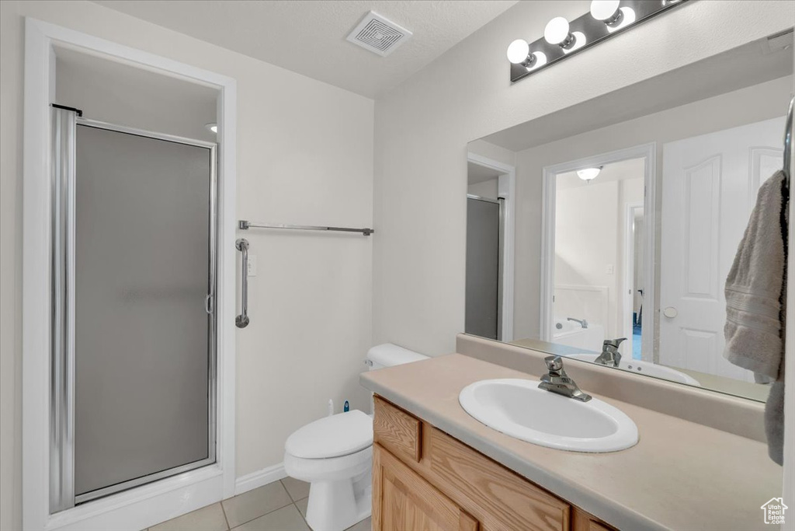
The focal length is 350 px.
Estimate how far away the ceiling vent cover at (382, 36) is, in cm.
166.4
